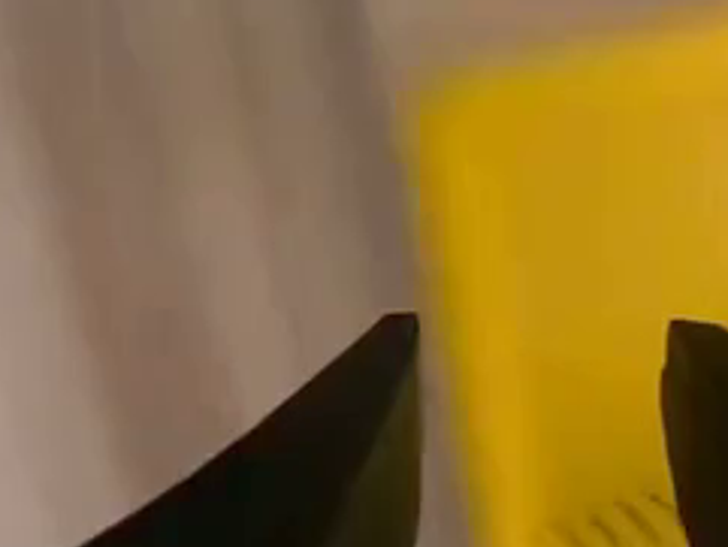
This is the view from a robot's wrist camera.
The z-distance from the camera to the spot at pixel 119,454 is 25.2 cm.
The camera sees the spot at pixel 215,71 at a depth of 22.9 cm.
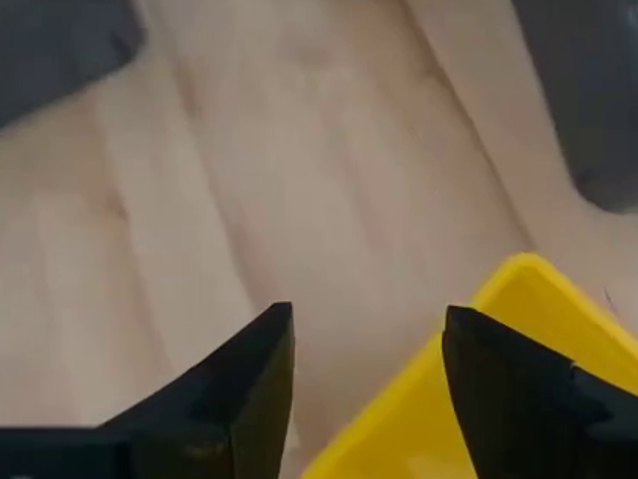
The z-distance from the camera to the spot at pixel 360,113 is 26.3 cm.
The camera sees the spot at pixel 590,8 at a depth of 27.0 cm.
